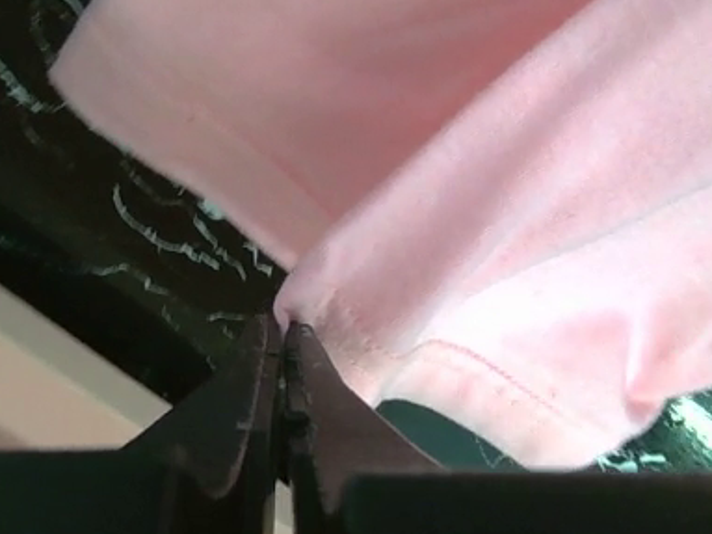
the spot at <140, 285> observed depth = 23.9 cm
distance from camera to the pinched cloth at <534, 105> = 13.3 cm
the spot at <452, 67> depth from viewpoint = 16.4 cm
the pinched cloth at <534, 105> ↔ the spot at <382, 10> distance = 4.6 cm
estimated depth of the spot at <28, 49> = 18.1 cm
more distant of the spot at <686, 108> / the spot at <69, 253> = The spot at <69, 253>
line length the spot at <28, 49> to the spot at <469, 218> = 12.5 cm
